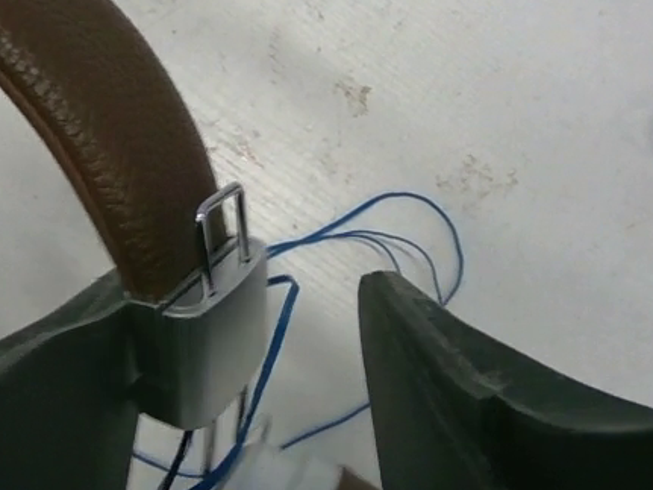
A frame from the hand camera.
> Ranking the point at column 181, row 138 and the point at column 329, row 15 by distance from the camera, which comes out farther? Tell me briefly.
I'd go with the point at column 329, row 15.
> From this vantage point, how far off is the point at column 596, row 137? Tell me briefly.
The camera is 12.6 inches from the point at column 596, row 137.
> What distance separates the point at column 112, row 167 from the camera? Tell me briefly.
3.8 inches.
